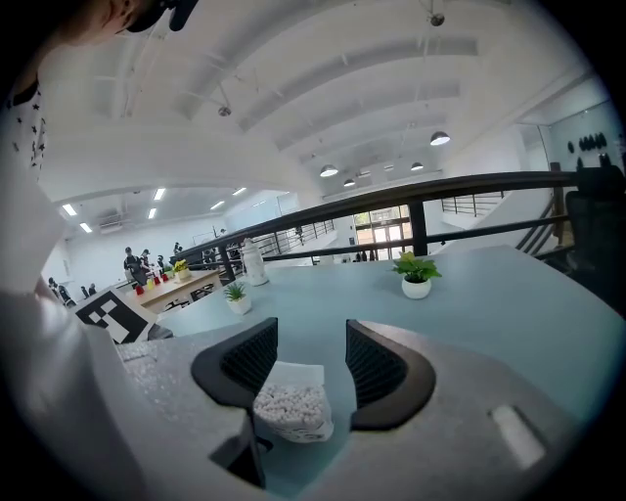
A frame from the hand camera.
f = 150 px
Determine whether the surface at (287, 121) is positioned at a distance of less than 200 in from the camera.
yes
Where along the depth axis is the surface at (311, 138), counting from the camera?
Looks like 151.9 in.
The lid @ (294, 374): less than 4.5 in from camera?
no
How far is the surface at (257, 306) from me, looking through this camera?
Maybe 15.9 in.
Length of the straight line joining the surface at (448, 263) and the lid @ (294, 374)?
Best guess: 19.4 in.
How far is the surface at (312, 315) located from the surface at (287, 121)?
About 175.6 in apart.
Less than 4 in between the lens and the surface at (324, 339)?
no
